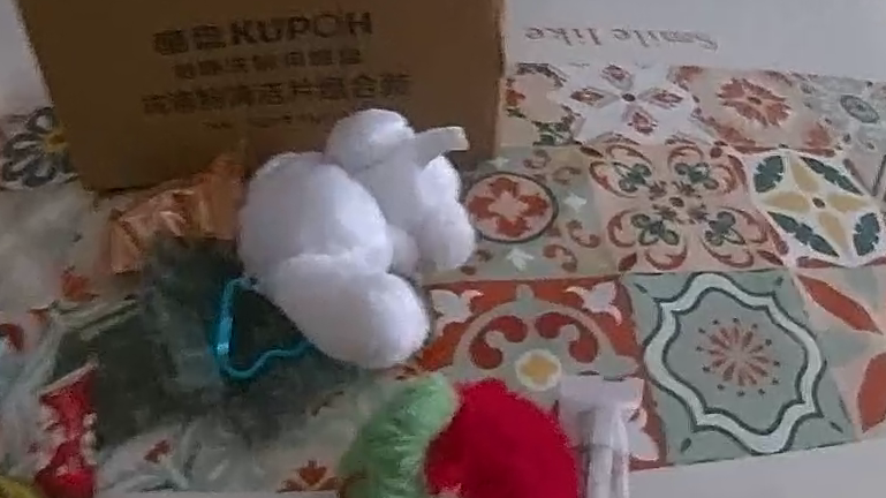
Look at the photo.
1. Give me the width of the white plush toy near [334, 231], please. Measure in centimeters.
9.0 centimeters
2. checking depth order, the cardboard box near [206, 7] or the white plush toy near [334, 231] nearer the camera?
the white plush toy
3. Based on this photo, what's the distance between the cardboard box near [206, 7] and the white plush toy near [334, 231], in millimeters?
133 millimeters
